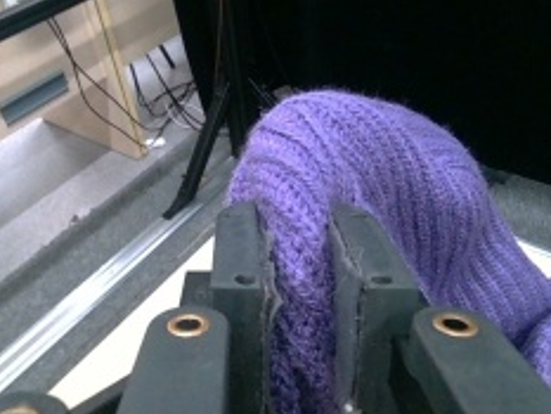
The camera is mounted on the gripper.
Pick the nearer of the point at (76, 386) and the point at (332, 192). Use a full sentence. -> For the point at (76, 386) versus the point at (332, 192), closer to the camera is the point at (332, 192).
How distant is the point at (339, 159) from the point at (344, 221)? Use a full sentence. -> The real-world distance between the point at (344, 221) and the point at (339, 159) is approximately 29 millimetres.
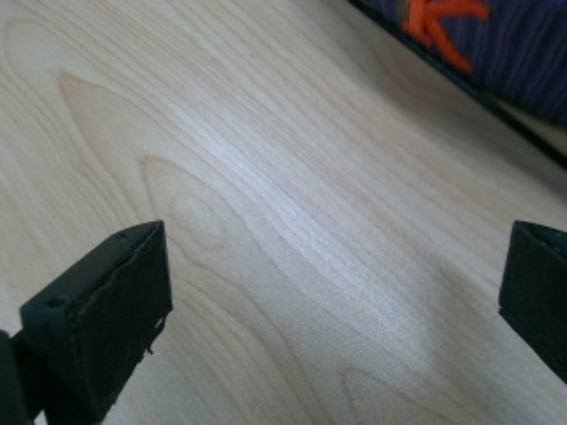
Pick the nearer of the point at (429, 360) and the point at (176, 137). Use a full sentence. -> For the point at (429, 360) versus the point at (176, 137), closer to the camera is the point at (429, 360).
How distant is the point at (176, 137) from the point at (247, 227)? Use a full sentence. -> The real-world distance between the point at (247, 227) and the point at (176, 137) is approximately 45 millimetres.
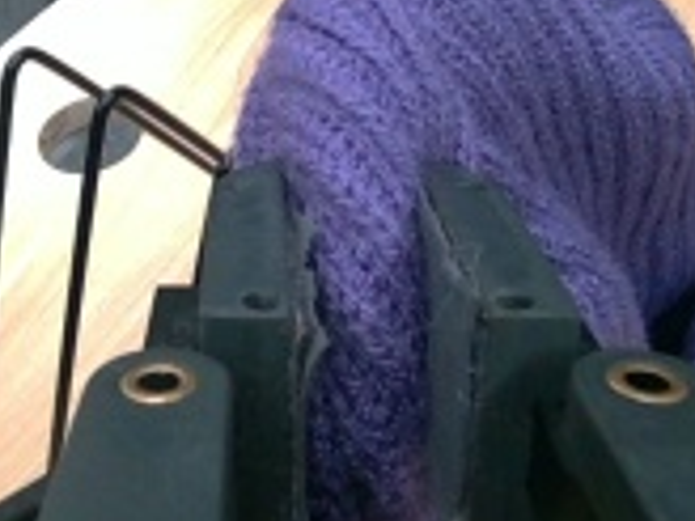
Pick the nearer of the point at (277, 480) and the point at (120, 180). Use a full sentence. -> For the point at (277, 480) versus the point at (120, 180), closer to the camera is the point at (277, 480).
How distant is the point at (400, 412) from the point at (120, 180)? Use a full sentence. -> The real-world distance between the point at (120, 180) and the point at (400, 412) is approximately 380 millimetres.
